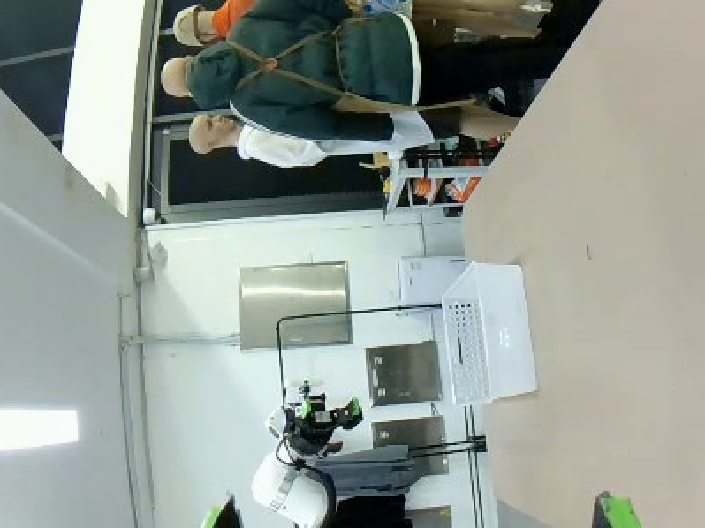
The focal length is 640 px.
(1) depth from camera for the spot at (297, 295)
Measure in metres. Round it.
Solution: 4.33m
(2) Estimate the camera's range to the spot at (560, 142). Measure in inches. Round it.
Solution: 30in
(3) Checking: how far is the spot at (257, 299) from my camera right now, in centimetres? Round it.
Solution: 431cm
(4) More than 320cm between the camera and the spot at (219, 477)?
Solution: Yes
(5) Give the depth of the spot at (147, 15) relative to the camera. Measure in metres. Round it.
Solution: 4.34m
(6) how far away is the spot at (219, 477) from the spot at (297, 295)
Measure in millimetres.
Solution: 1324mm
